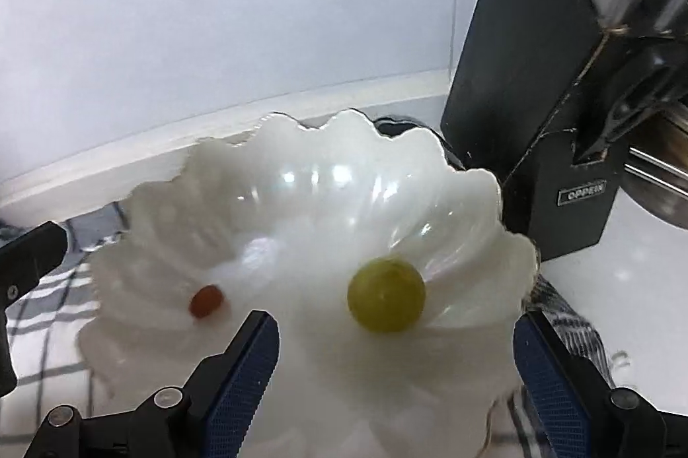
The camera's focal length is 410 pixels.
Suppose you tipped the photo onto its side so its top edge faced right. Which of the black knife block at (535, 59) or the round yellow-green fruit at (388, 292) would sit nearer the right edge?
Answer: The black knife block
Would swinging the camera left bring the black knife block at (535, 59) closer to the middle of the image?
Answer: No
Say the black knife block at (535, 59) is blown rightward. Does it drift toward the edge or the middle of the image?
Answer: The edge
